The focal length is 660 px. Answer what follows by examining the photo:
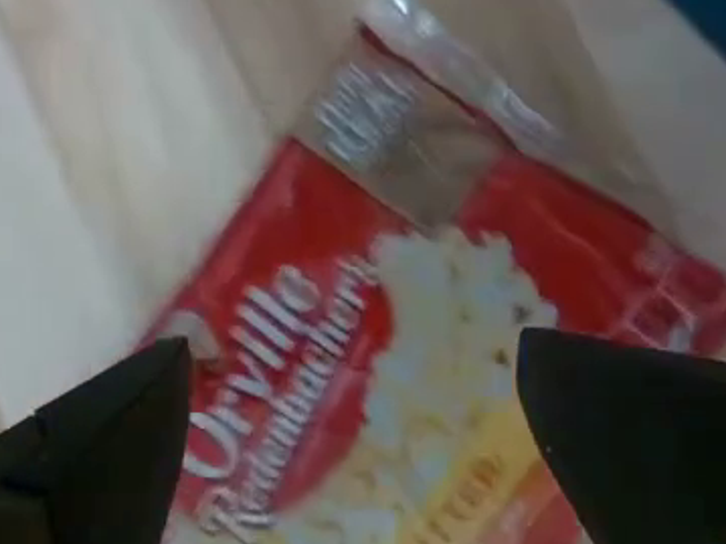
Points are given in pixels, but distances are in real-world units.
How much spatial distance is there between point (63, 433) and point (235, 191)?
0.254 ft

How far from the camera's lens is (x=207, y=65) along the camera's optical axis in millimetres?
141

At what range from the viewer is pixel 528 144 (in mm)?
135

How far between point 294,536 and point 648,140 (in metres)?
0.106

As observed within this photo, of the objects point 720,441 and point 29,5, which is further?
point 29,5

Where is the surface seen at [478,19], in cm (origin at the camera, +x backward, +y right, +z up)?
(-13.8, 2.4, 5.3)

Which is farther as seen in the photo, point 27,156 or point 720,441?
point 27,156

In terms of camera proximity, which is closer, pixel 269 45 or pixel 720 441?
pixel 720 441

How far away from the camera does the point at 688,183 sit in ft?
0.440

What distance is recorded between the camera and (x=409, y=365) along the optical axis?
0.133 meters

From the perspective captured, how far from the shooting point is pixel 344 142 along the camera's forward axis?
132 mm

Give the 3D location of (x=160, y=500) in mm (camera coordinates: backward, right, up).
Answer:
(-91, -29, -32)

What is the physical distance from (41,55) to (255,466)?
4.12 inches

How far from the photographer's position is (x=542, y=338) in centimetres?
10.4

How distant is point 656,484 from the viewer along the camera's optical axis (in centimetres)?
7.5

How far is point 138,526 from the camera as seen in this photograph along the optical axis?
0.083 metres

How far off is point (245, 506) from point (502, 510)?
51 mm
